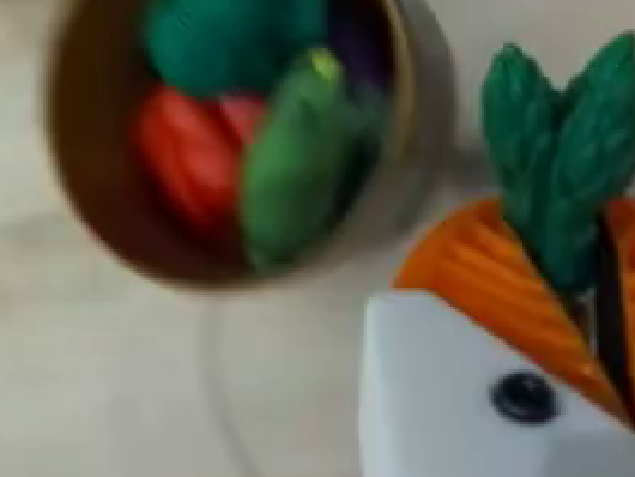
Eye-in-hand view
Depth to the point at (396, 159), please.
Around 282 millimetres.
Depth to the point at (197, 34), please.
Around 295 millimetres.
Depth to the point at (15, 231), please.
Around 442 millimetres.
